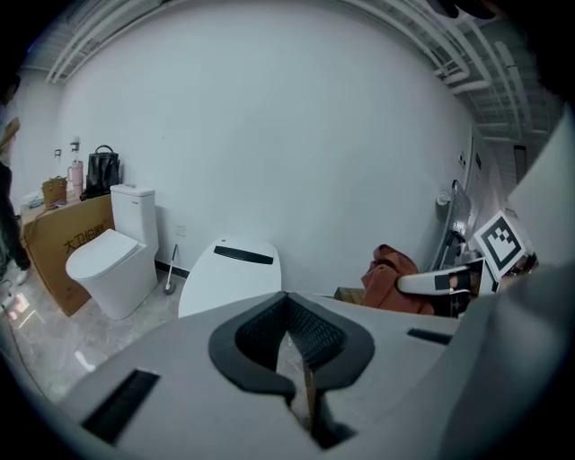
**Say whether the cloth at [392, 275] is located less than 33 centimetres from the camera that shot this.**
Yes.

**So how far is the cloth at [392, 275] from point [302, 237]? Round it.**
~71 centimetres.

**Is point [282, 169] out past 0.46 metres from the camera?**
Yes.

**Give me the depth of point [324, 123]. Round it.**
~65 centimetres.

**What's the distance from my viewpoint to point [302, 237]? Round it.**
~87 centimetres.

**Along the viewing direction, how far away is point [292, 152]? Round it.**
~70 centimetres.

